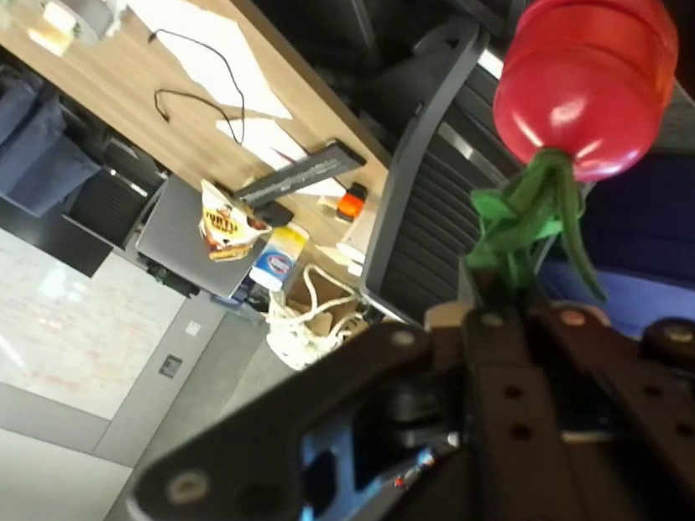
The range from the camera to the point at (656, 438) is eight centimetres.
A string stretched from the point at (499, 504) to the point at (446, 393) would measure four centimetres.
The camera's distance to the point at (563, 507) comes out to seven centimetres.
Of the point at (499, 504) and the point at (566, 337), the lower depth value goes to the point at (499, 504).
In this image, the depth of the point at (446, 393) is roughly eleven centimetres.
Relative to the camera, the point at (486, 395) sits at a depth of nine centimetres.
